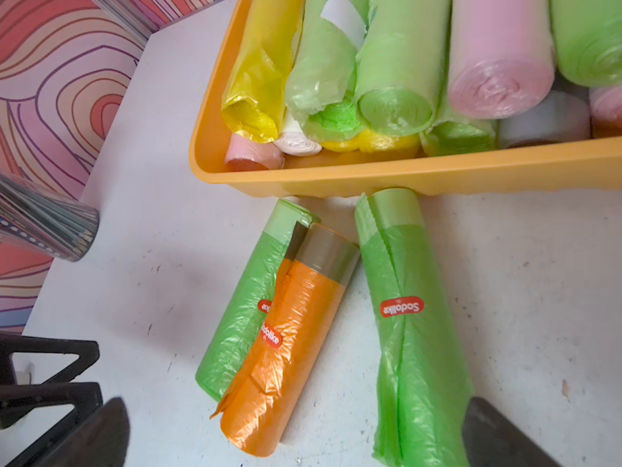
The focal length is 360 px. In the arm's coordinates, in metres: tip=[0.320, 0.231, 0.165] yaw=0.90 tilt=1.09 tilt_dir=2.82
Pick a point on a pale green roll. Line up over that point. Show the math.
Pale green roll: at (402, 56)
Going straight down, the gripper lands at: (421, 428)
Offset right in the image ≈ 0.036 m, ignoring height (the point only appears left of the landing spot because of the viewpoint)
Offset up in the image ≈ 0.169 m
Image right, in the arm's axes = (cos(yaw), sin(yaw)) = (cos(0.90), sin(0.90)) = (0.622, 0.783)
Image up, in the arm's axes = (-sin(yaw), cos(yaw)) = (-0.783, 0.622)
Move = offset right · image right + offset up · image up = 0.036 · (0.622, 0.783) + 0.169 · (-0.783, 0.622) = (-0.110, 0.133) m
Goal = tip + move = (0.320, 0.231) + (-0.110, 0.133) = (0.210, 0.364) m
Distance to move = √((-0.110)² + 0.133²) = 0.173 m
Already lined up (within 0.02 m)? 0.173 ≥ 0.02, so no
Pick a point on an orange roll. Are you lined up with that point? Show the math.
Orange roll: at (260, 399)
Going straight down, the gripper lands at: (421, 428)
Offset right in the image ≈ -0.105 m
Offset up in the image ≈ 0.016 m
Image right, in the arm's axes = (cos(yaw), sin(yaw)) = (cos(0.90), sin(0.90)) = (0.622, 0.783)
Image up, in the arm's axes = (-sin(yaw), cos(yaw)) = (-0.783, 0.622)
Move = offset right · image right + offset up · image up = -0.105 · (0.622, 0.783) + 0.016 · (-0.783, 0.622) = (-0.078, -0.072) m
Goal = tip + move = (0.320, 0.231) + (-0.078, -0.072) = (0.242, 0.159) m
Distance to move = √((-0.078)² + (-0.072)²) = 0.106 m
Lined up (within 0.02 m)? 0.106 ≥ 0.02, so no
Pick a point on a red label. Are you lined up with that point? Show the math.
Red label: at (405, 304)
Going straight down, the gripper lands at: (421, 428)
Offset right in the image ≈ 0.002 m
Offset up in the image ≈ 0.057 m
Image right, in the arm's axes = (cos(yaw), sin(yaw)) = (cos(0.90), sin(0.90)) = (0.622, 0.783)
Image up, in the arm's axes = (-sin(yaw), cos(yaw)) = (-0.783, 0.622)
Move = offset right · image right + offset up · image up = 0.002 · (0.622, 0.783) + 0.057 · (-0.783, 0.622) = (-0.043, 0.037) m
Goal = tip + move = (0.320, 0.231) + (-0.043, 0.037) = (0.277, 0.268) m
Distance to move = √((-0.043)² + 0.037²) = 0.057 m
Lined up (within 0.02 m)? 0.057 ≥ 0.02, so no
